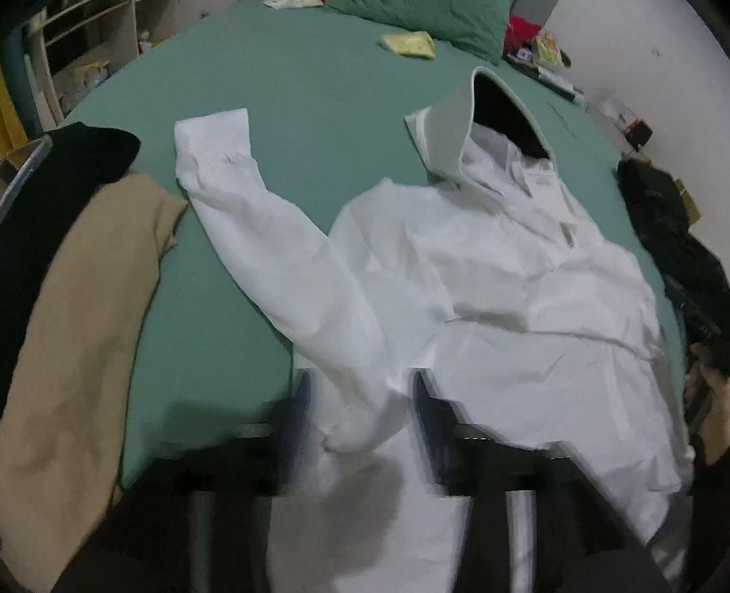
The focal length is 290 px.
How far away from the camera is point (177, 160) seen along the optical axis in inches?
8.01

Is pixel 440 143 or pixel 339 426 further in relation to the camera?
pixel 440 143

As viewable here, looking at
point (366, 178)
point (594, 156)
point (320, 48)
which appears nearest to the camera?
point (366, 178)

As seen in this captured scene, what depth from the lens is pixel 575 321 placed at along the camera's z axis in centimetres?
22.6

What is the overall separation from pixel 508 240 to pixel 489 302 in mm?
76

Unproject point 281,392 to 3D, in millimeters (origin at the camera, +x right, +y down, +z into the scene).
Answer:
(-47, 54, 155)

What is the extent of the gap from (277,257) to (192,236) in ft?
0.234

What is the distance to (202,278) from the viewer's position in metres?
0.171

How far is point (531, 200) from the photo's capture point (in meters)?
0.281

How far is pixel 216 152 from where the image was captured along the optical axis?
208 mm

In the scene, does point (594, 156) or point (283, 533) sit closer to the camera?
point (283, 533)

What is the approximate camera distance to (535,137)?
0.277 m

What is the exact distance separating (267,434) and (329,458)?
89mm

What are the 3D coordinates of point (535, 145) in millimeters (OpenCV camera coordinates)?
(216, -191, 289)

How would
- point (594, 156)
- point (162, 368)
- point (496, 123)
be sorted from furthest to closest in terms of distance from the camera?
1. point (594, 156)
2. point (496, 123)
3. point (162, 368)

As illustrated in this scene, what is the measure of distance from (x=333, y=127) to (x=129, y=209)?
0.215m

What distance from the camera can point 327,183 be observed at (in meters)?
0.230

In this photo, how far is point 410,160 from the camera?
0.270 metres

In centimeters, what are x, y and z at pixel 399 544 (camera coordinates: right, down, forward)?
(2.0, 14.2, 12.2)

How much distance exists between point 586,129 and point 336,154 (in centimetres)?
92.8

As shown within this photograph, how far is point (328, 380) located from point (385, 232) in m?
0.108

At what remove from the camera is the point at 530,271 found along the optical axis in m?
0.234

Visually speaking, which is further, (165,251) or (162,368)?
(165,251)
